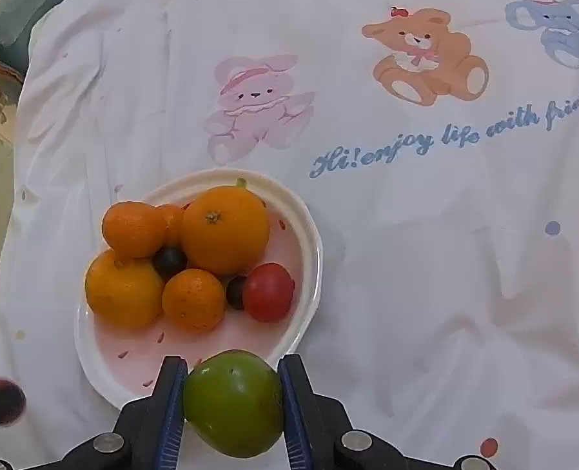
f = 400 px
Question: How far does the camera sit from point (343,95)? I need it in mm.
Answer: around 324 mm

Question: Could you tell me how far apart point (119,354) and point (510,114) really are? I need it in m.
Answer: around 0.349 m

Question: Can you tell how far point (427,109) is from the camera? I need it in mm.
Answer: around 290 mm

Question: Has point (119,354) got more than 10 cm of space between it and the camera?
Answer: yes

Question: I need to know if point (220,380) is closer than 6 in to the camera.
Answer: yes

